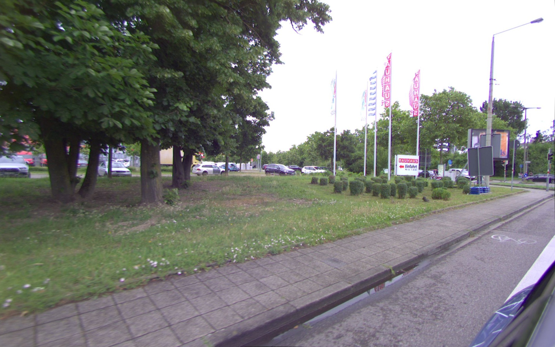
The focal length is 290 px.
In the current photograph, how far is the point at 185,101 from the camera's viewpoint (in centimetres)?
797

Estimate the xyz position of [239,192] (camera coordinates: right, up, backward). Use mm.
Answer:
(-1636, -1012, -13705)

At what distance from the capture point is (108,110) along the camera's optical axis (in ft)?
18.5

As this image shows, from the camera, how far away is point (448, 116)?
1578 inches

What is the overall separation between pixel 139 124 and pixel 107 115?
0.71 m

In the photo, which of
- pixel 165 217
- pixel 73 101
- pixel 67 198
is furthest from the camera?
pixel 67 198

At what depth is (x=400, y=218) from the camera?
738 centimetres

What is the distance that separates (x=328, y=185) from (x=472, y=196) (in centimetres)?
776

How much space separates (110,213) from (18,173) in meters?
16.1

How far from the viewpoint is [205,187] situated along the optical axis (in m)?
16.6

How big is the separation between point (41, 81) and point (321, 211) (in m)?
7.04

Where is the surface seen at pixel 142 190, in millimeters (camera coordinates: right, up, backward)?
(-4053, -596, -8875)

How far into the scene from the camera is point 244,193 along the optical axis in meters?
13.5

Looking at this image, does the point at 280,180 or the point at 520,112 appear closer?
the point at 280,180

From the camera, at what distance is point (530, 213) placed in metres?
10.0

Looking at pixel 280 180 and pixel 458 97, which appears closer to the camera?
pixel 280 180

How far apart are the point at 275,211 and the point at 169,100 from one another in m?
4.22

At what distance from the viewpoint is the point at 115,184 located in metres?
16.1

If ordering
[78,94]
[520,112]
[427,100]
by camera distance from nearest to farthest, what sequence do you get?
[78,94]
[427,100]
[520,112]

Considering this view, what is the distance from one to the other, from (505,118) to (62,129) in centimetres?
7833

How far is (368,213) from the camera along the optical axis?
296 inches

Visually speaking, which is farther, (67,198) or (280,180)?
(280,180)

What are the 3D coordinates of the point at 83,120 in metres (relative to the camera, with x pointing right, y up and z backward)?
(-3.88, 0.97, -5.85)
